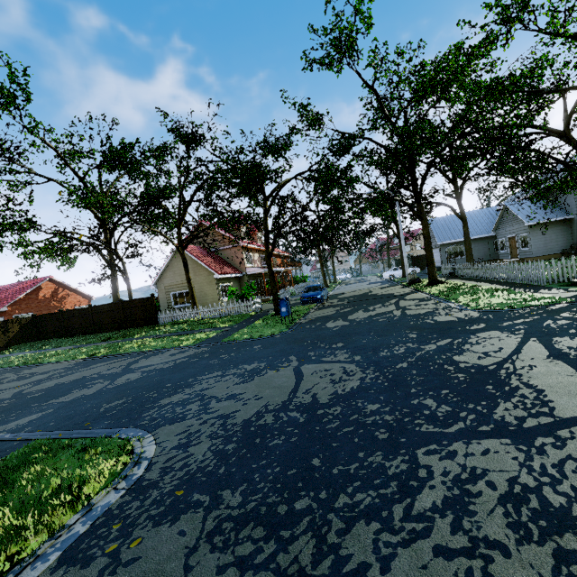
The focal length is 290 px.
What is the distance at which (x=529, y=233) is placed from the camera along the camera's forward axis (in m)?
25.0

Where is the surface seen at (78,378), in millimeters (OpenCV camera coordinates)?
(-7158, 3063, 9852)

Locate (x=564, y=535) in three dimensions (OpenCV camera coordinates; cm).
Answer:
(204, 182, 213)

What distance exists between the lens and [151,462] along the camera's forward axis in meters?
3.99

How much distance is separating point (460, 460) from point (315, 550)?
179 centimetres

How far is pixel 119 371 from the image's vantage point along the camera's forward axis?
9.81m

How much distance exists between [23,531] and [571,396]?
676 cm

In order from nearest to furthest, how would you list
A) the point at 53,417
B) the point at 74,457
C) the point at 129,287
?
1. the point at 74,457
2. the point at 53,417
3. the point at 129,287

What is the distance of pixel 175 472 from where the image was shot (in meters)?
3.65

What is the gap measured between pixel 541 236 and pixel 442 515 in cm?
3096

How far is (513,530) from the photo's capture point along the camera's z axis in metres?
2.22

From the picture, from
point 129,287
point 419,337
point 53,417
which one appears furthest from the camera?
point 129,287

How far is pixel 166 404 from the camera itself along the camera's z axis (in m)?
6.08

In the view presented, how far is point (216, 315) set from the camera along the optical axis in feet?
69.4

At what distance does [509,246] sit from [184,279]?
31.6 meters

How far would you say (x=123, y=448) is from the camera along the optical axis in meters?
4.42

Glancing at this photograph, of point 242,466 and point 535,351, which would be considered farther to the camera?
point 535,351

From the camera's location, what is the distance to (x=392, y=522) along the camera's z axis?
2.46 metres

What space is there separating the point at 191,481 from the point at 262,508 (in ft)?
3.52

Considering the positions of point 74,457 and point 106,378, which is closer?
point 74,457

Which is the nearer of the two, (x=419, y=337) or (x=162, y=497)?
(x=162, y=497)

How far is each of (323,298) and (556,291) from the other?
12304 mm

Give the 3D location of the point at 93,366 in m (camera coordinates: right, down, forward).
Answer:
(-7.82, 3.13, 11.56)
